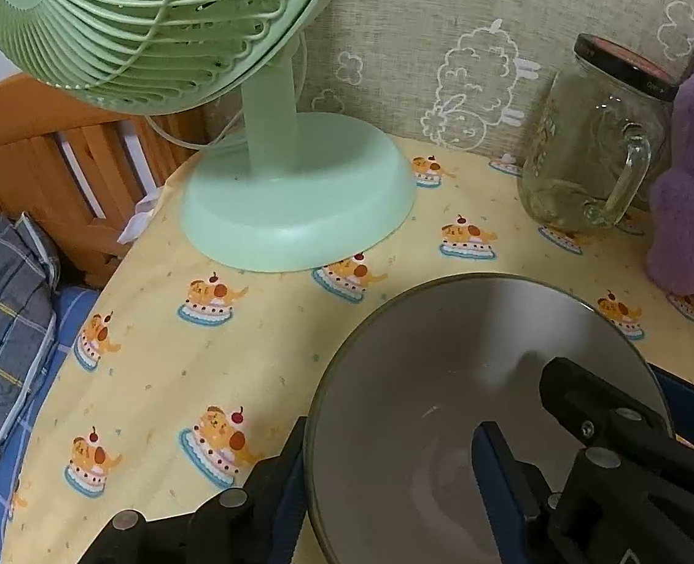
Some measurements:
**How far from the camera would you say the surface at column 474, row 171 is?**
28.3 centimetres

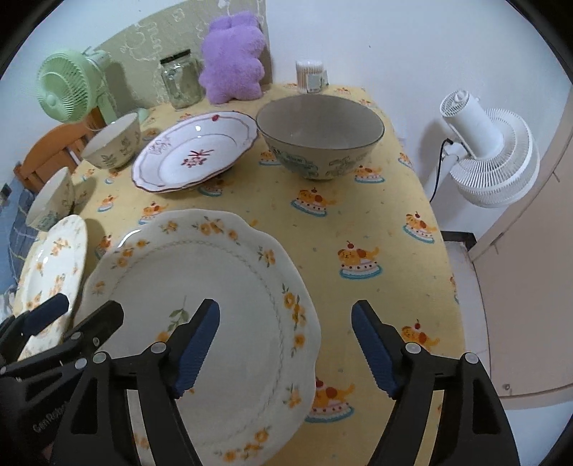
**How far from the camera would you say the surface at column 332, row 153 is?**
15.9 centimetres

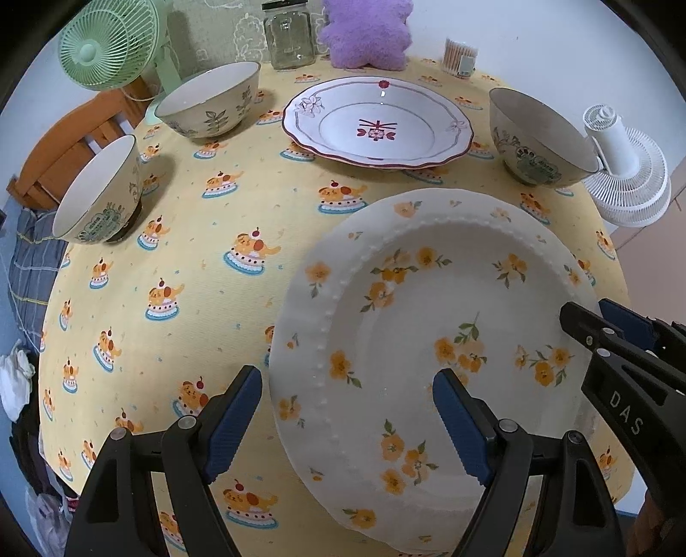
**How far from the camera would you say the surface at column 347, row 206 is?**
19.3 centimetres

